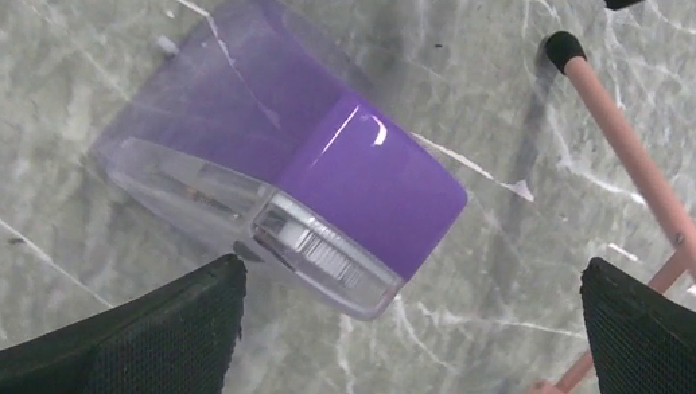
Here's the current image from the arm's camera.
Q: The metronome at x=310, y=163 vs pixel x=518, y=144: is the first one nearer the camera?
A: Yes.
Q: In this picture, how far from the camera is pixel x=61, y=340?
A: 3.9 inches.
Q: Depth reading at pixel x=310, y=344?
A: 13.4 inches.
Q: What's the distance from my viewpoint to pixel x=689, y=92?
A: 15.5 inches.
Q: At what distance from the camera does pixel x=30, y=155 appear?
A: 11.1 inches.
